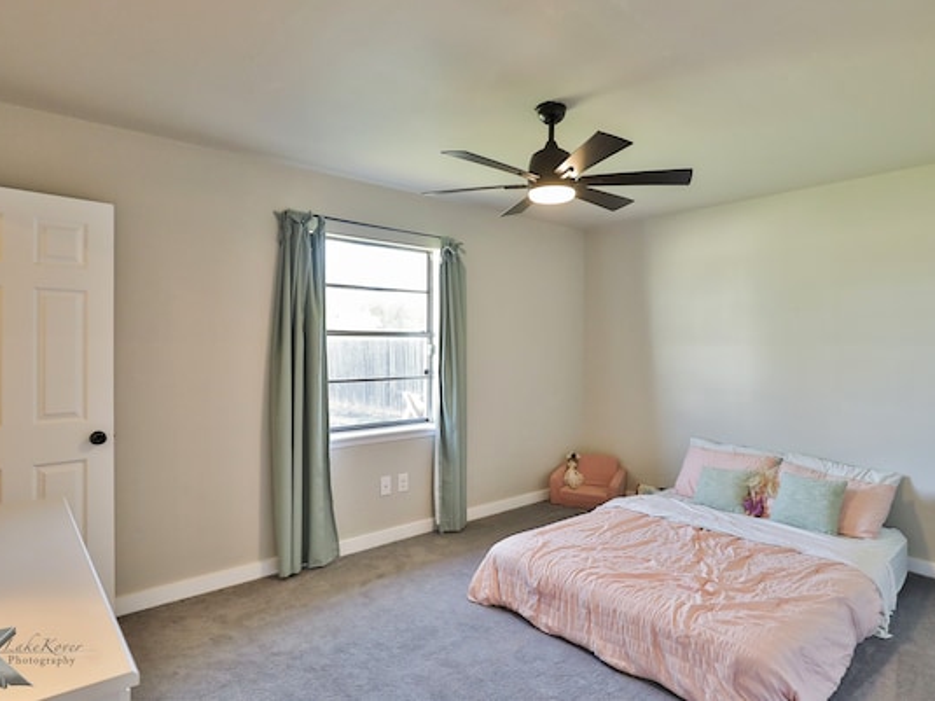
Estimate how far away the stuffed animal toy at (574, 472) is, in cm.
491.8
